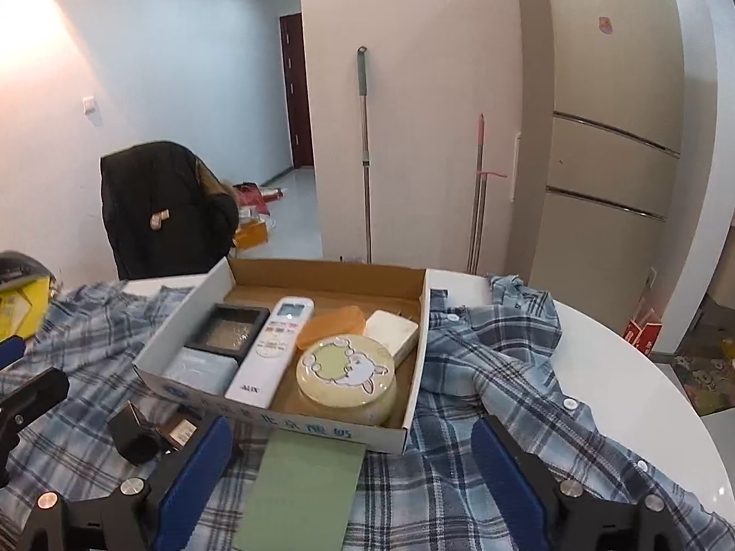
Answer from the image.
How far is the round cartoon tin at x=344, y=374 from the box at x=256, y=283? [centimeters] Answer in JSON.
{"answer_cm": 21.7}
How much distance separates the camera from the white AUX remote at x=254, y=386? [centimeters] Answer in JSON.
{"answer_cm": 26.7}
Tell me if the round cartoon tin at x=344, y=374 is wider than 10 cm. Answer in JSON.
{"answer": false}
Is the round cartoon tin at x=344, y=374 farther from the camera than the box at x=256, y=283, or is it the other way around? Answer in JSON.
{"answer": "box"}
